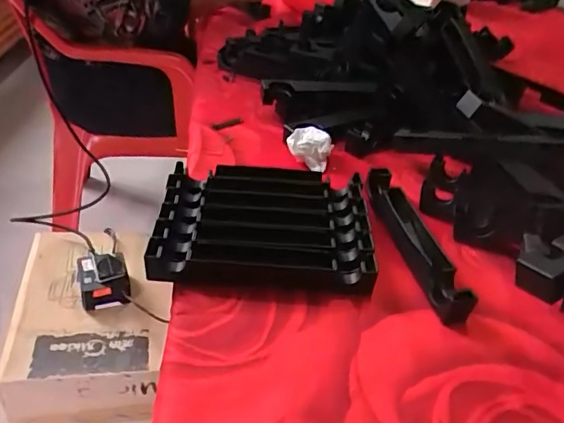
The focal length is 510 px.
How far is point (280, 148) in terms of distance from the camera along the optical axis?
0.651 meters

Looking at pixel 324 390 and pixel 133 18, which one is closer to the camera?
pixel 324 390

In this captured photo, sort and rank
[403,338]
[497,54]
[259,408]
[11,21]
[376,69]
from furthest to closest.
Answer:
[11,21]
[497,54]
[376,69]
[403,338]
[259,408]

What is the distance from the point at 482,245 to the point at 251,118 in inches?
14.23

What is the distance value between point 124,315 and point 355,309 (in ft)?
1.577

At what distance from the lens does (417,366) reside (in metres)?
0.399

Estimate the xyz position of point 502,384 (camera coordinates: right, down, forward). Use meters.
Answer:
(0.170, 0.134, 0.395)

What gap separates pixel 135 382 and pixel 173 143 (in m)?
0.434

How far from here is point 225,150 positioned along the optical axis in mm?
624

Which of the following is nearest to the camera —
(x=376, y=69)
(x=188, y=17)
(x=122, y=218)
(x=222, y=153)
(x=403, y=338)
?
(x=403, y=338)

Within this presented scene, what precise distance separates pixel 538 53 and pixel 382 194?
2.900 feet

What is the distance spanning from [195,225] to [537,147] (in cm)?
38.7

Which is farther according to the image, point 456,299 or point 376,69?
point 376,69

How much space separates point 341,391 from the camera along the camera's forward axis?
1.223ft

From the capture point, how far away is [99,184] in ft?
4.455

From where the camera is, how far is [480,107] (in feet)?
2.042

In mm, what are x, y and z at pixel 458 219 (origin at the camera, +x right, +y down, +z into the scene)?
(191, 9, 554)

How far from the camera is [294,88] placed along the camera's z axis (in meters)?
0.711

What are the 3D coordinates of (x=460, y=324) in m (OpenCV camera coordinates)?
(0.154, 0.097, 0.440)

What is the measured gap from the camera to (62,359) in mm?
721

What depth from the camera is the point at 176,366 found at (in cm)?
37.7

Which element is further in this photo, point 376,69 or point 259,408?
point 376,69

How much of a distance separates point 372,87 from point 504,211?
264 millimetres
